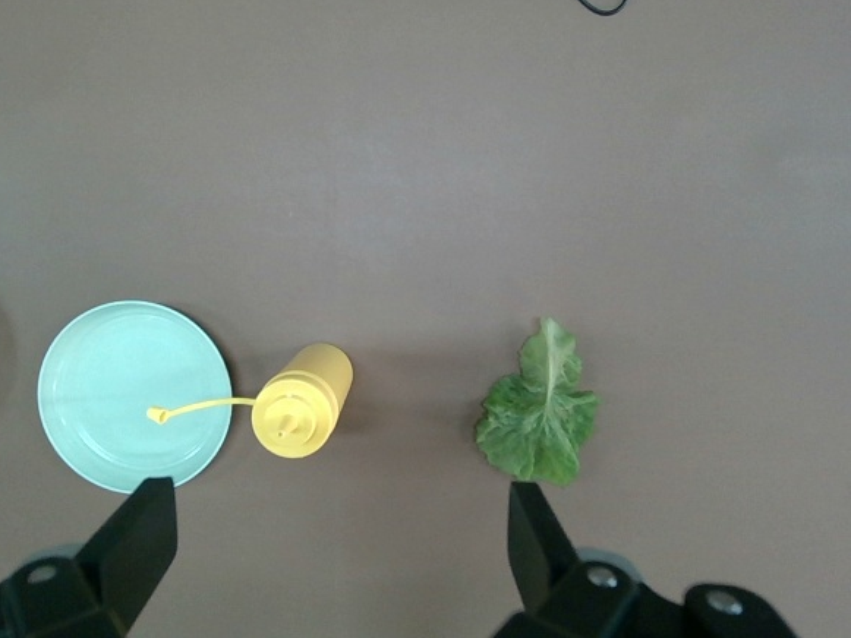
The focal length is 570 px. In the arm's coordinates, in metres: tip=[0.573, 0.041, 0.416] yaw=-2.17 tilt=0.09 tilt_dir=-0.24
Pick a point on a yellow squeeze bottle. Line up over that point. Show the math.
Yellow squeeze bottle: at (299, 401)
Where the gripper would land: (384, 332)
Offset right in the image: about -0.057 m
Offset up in the image: about -0.030 m
Image right, in the arm's axes = (cos(yaw), sin(yaw)) = (cos(-2.17), sin(-2.17)) = (-0.564, -0.826)
Image up, in the arm's axes = (-sin(yaw), cos(yaw)) = (0.826, -0.564)
Move = offset right * image right + offset up * image up = -0.057 * (-0.564, -0.826) + (-0.030) * (0.826, -0.564) = (0.007, 0.064) m
New position = tip + move = (0.573, 0.041) + (0.007, 0.064) = (0.580, 0.105) m
Distance to move = sqrt(0.007^2 + 0.064^2) = 0.064 m
Already lined up (within 0.02 m)? 0.064 >= 0.02, so no
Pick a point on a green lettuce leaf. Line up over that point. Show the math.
Green lettuce leaf: at (541, 413)
Where the gripper would land: (384, 332)
Offset right in the image: about 0.156 m
Offset up in the image: about -0.080 m
Image right, in the arm's axes = (cos(yaw), sin(yaw)) = (cos(-2.17), sin(-2.17)) = (-0.564, -0.826)
Image up, in the arm's axes = (-sin(yaw), cos(yaw)) = (0.826, -0.564)
Move = offset right * image right + offset up * image up = 0.156 * (-0.564, -0.826) + (-0.080) * (0.826, -0.564) = (-0.154, -0.084) m
New position = tip + move = (0.573, 0.041) + (-0.154, -0.084) = (0.419, -0.043) m
Distance to move = sqrt((-0.154)^2 + (-0.084)^2) = 0.175 m
Already lined up (within 0.02 m)? 0.175 >= 0.02, so no
